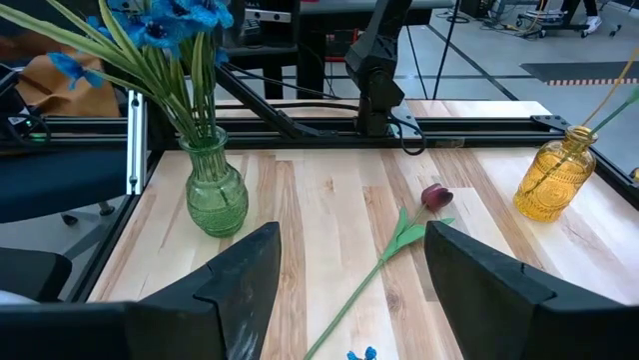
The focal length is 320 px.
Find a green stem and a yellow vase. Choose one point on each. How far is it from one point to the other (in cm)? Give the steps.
Green stem: pixel (380, 263), depth ≈ 38.6 cm
Yellow vase: pixel (562, 168), depth ≈ 40.7 cm
Difference in the image plane ≈ 26.2 cm
Depth difference = 40.7 - 38.6 = 2.1 cm
Distance = √(difference in the image plane² + depth difference²) = √(26.2² + 2.1²) = 26.3 cm
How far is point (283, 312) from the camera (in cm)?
33.8
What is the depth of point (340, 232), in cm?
42.4
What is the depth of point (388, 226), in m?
0.435
